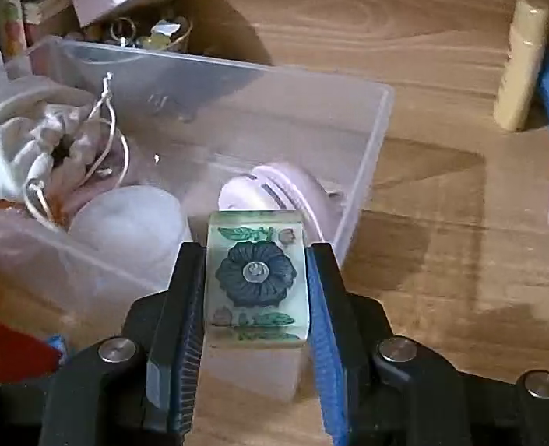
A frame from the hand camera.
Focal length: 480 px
In this image, which is closer: the dark blue flower @ (257, 283) or the spot at (388, 302)? Answer: the dark blue flower @ (257, 283)
How far is the cream bottle @ (524, 64) beyond the round pink case @ (283, 196) as seen from the camera? Answer: 3.4 in
Camera distance of the white drawstring pouch @ (26, 130)? Answer: 9.4 in
What's the difference between how far the spot at (68, 46) is and how far the spot at (279, 279) is from the camera? Answer: 7.6 in
Is the round white lid @ (131, 219) less than 5 in from the camera? Answer: no
is the spot at (415, 441) behind the spot at (86, 303) depth-wise Answer: no
